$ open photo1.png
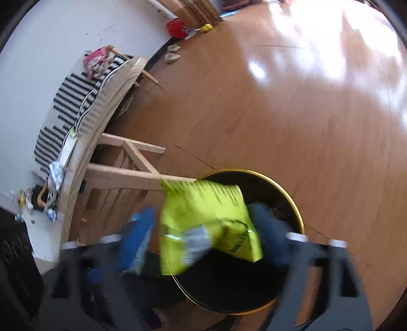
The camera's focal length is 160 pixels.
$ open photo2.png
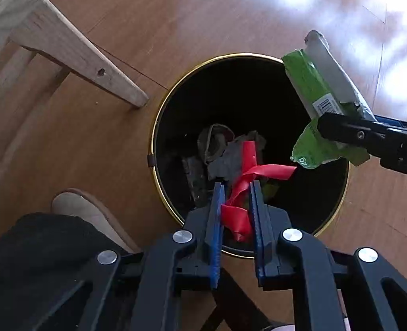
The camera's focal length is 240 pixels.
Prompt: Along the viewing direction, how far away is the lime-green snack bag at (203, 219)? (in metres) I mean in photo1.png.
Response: 0.094 m

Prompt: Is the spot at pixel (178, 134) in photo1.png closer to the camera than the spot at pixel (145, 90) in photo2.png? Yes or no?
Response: no

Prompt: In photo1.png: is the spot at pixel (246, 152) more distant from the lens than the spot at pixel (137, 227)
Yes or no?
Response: yes

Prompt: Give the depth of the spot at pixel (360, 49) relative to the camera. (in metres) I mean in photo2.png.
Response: 0.633 m

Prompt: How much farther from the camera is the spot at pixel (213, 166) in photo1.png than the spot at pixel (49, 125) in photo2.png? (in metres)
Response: 0.135 m

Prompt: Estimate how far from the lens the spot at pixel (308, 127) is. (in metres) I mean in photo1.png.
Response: 0.452 m

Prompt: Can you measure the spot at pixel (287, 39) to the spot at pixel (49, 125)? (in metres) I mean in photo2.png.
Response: 0.672 m

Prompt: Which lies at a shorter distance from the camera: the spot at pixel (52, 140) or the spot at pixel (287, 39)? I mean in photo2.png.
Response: the spot at pixel (52, 140)

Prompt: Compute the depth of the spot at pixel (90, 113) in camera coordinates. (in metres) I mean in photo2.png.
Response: 0.499 m

